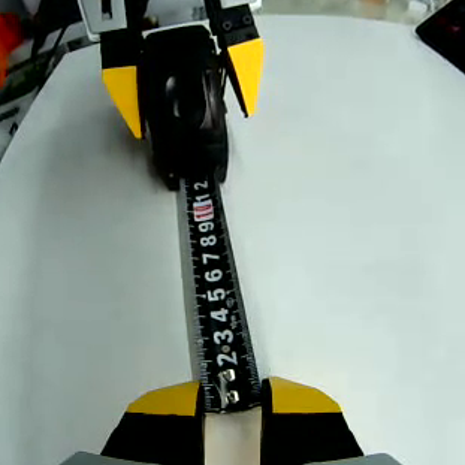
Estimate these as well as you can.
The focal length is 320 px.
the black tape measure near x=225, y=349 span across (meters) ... 0.021
